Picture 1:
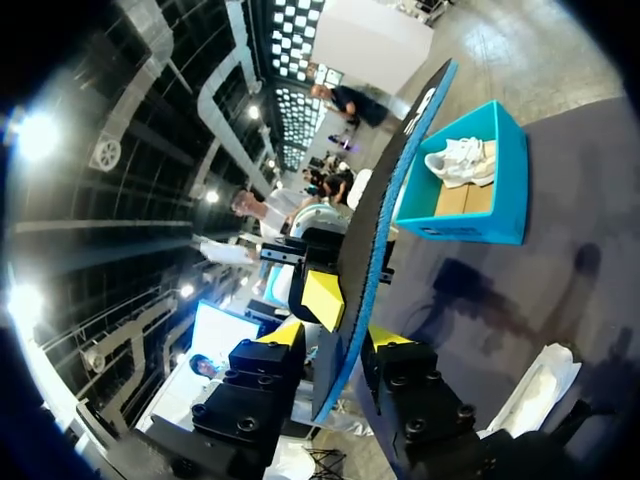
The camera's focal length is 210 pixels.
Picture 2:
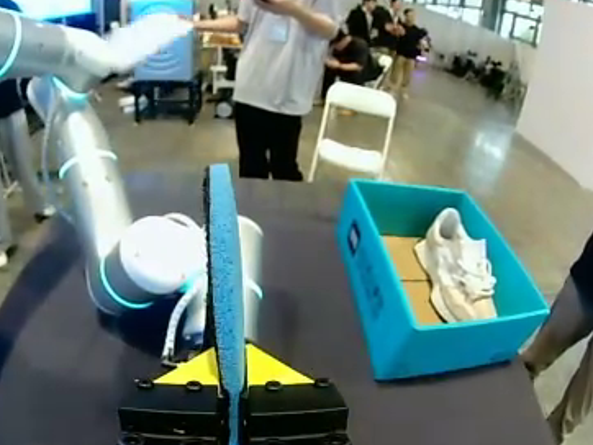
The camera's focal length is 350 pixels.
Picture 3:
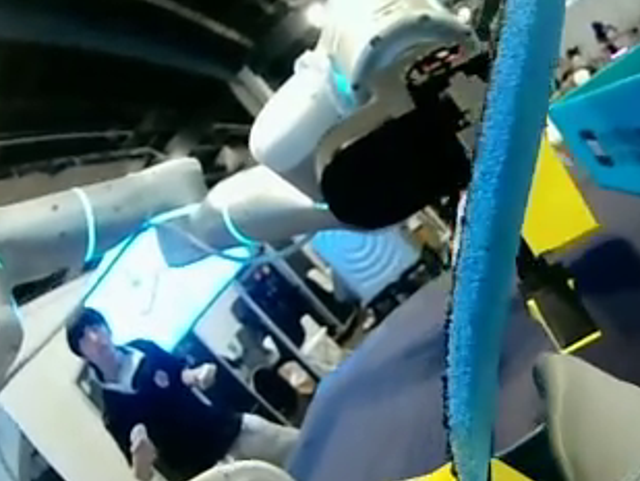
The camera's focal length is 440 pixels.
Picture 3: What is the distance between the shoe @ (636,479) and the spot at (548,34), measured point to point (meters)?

0.11 metres

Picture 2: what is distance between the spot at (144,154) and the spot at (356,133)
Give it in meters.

2.22 metres

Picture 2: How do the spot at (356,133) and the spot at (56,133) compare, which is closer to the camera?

the spot at (56,133)

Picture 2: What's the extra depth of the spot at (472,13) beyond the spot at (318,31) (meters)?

4.35 metres

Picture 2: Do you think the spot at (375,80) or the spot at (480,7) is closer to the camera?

the spot at (375,80)

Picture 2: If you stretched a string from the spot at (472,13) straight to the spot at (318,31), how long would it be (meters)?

6.78 metres

